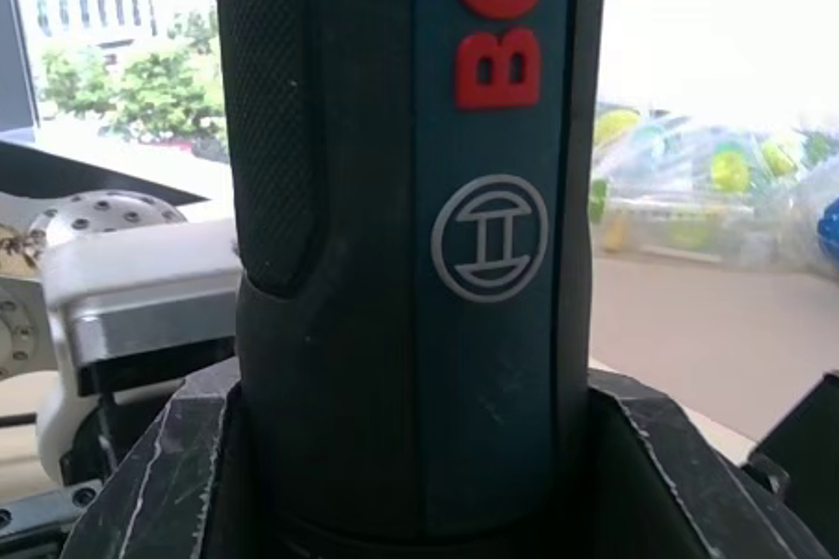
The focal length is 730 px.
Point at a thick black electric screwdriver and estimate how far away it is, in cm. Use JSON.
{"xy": [411, 0], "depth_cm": 5.7}
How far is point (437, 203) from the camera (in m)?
0.061
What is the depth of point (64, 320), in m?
0.142
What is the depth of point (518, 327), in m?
0.066
